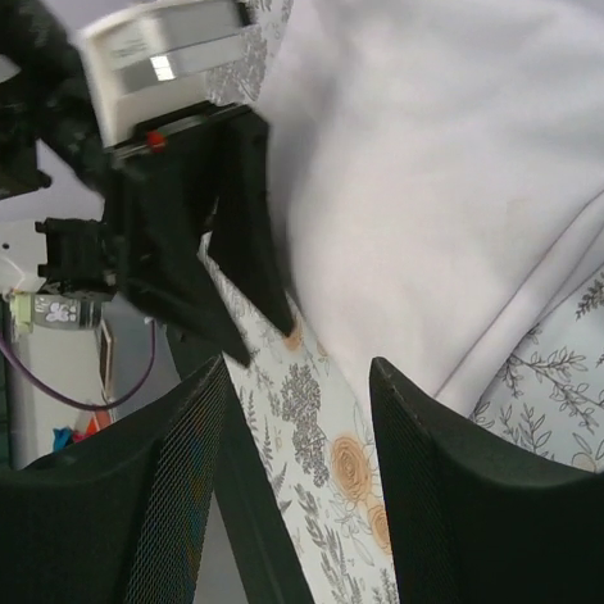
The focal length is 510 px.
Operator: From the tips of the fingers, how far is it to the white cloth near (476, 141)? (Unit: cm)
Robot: 13.9 centimeters
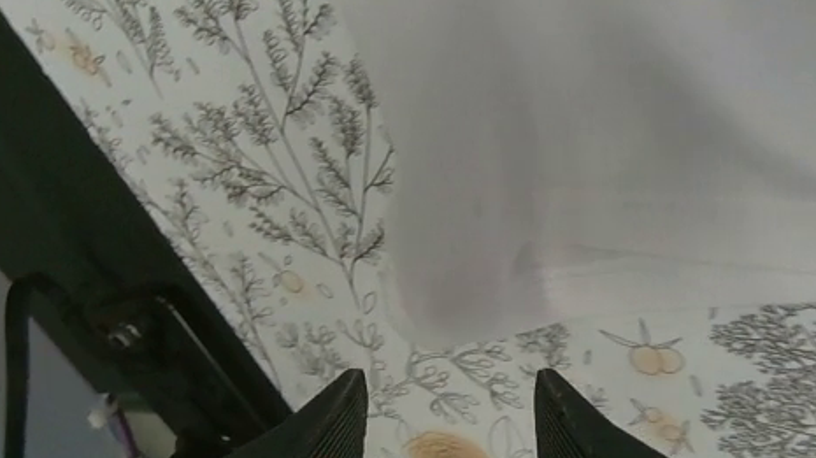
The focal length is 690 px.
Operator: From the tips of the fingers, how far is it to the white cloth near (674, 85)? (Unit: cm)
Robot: 8.2 centimeters
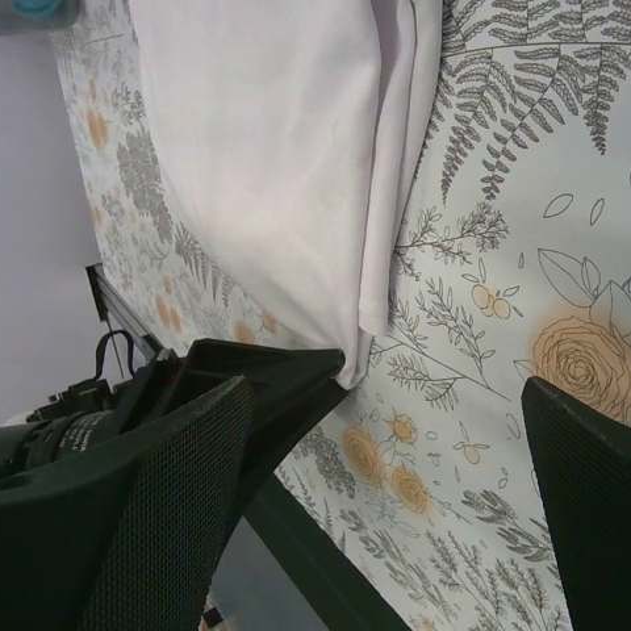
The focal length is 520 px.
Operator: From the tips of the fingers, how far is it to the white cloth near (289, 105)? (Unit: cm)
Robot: 15.0 centimeters
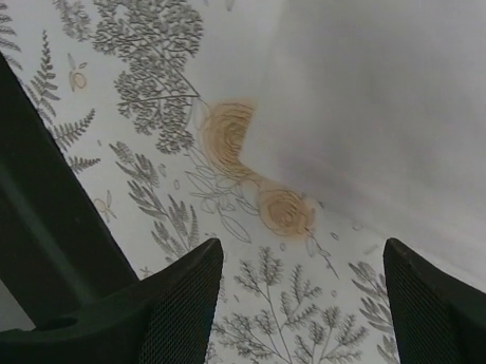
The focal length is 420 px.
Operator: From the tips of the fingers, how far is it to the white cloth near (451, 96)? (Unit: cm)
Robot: 8.5 centimeters
